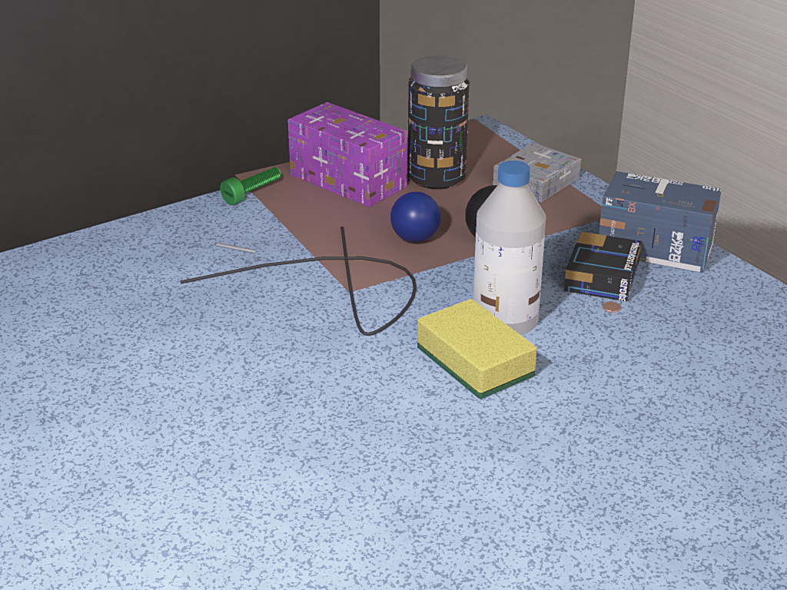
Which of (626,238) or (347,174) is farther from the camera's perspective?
(347,174)

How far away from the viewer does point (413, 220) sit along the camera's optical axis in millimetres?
1347

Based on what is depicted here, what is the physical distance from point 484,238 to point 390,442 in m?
0.23

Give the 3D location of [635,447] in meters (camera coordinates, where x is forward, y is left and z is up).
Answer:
(1.082, -0.213, -0.134)

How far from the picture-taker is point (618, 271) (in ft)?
4.20

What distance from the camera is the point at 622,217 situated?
1331 mm

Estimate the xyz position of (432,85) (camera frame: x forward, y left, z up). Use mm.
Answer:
(1419, -45, 241)

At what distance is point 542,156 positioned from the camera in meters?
1.51

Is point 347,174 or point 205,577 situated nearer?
point 205,577

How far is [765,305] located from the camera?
1.28m

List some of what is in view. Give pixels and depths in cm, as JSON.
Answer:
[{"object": "box", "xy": [348, 154], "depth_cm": 143.8}]

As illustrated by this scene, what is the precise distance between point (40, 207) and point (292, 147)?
410 mm

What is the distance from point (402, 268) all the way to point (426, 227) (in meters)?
0.06

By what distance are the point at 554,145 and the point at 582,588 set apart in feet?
8.28

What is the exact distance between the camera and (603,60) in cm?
388.8

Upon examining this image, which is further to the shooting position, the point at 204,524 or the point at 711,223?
the point at 711,223

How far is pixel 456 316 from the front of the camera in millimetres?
1194

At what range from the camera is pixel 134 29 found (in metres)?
1.65
